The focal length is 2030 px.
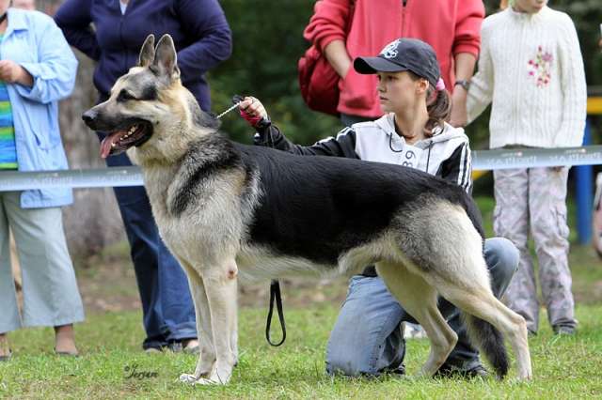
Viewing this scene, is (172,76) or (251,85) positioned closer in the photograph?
(172,76)

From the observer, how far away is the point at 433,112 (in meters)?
10.9

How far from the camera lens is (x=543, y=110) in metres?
14.3

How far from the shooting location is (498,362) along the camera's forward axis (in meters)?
9.82

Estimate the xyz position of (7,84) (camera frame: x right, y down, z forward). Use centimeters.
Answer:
(-193, -76, 1334)

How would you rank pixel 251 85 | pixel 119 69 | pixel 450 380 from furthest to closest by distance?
pixel 251 85 → pixel 119 69 → pixel 450 380

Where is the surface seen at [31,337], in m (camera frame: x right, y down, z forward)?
(-2.19, 1.12, 16.52)

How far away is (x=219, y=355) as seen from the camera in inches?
394

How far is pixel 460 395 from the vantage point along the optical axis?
8969 mm

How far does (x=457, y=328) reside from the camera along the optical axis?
1099 cm

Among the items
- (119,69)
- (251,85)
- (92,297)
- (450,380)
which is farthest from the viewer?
(251,85)

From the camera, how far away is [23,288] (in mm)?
13555

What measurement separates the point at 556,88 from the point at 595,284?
8806 millimetres

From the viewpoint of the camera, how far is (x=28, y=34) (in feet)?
45.1

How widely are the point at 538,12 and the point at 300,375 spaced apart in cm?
443

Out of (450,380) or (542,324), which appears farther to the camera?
(542,324)

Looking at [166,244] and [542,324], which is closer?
[166,244]

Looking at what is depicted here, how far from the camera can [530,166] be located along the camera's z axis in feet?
45.9

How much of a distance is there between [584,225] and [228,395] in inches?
734

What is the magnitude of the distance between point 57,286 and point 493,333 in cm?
453

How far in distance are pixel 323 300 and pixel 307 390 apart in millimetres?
11721

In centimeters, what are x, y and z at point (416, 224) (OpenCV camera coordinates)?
(55, 12, 968)

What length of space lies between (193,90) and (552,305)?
2.99m
